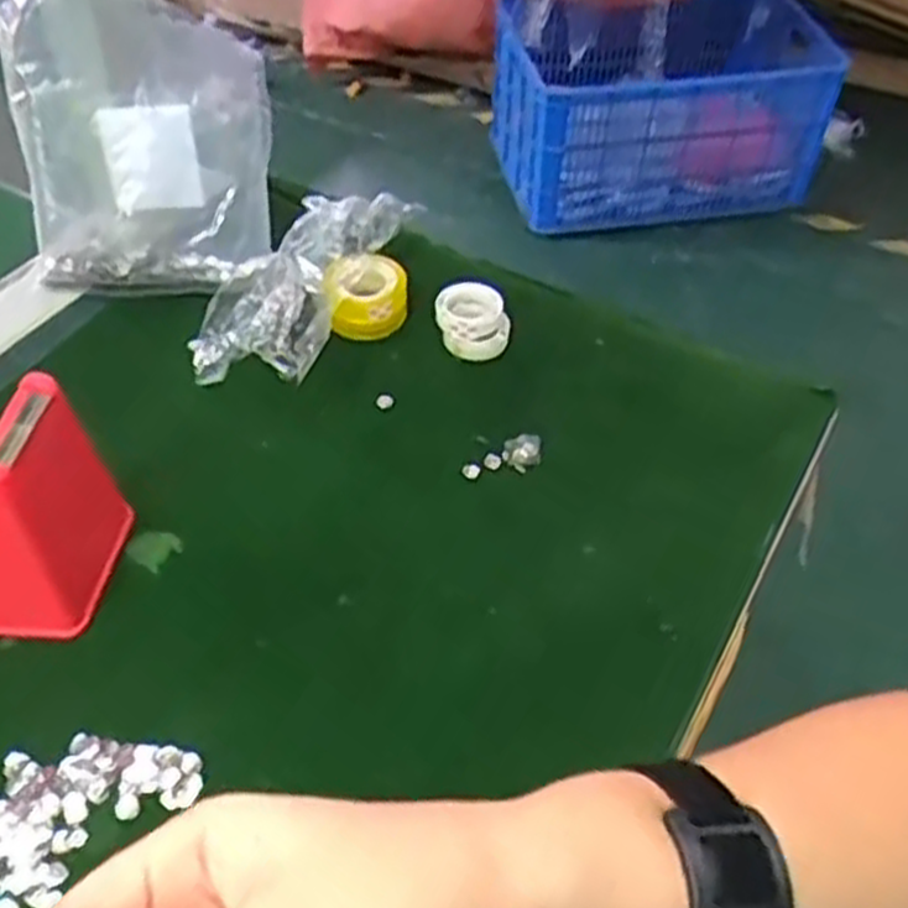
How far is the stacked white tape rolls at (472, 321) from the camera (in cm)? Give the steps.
Opposite edges: (473, 281), (473, 362)
Physical span ~ 4.5 cm
Span in the image = 362 - 281 = 81 px
Focal length ~ 970 px
Depth = focal length * physical span / span in the image = 970 * 4.5 / 81 = 53.9 cm
